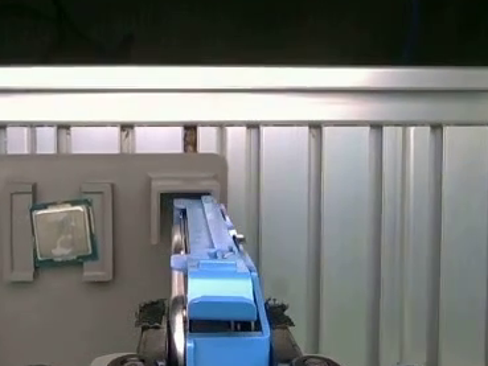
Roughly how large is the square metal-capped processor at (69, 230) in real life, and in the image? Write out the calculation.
Actual size ≈ 3.5 cm
Endpoints: (33, 234), (92, 229)
Apparent size = √((92 − 33)² + (234 − 229)²) = 59 px
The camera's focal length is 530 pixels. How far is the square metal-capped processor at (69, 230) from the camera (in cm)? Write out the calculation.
Depth = focal length × actual size ÷ apparent size = 530 × 3.5 ÷ 59 = 31.4 cm
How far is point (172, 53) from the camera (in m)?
1.162
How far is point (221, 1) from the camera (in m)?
1.161
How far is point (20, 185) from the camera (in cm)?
31.1
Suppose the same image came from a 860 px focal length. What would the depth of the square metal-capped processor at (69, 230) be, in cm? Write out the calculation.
Depth = focal length × actual size ÷ apparent size = 860 × 3.5 ÷ 59 = 51.0 cm
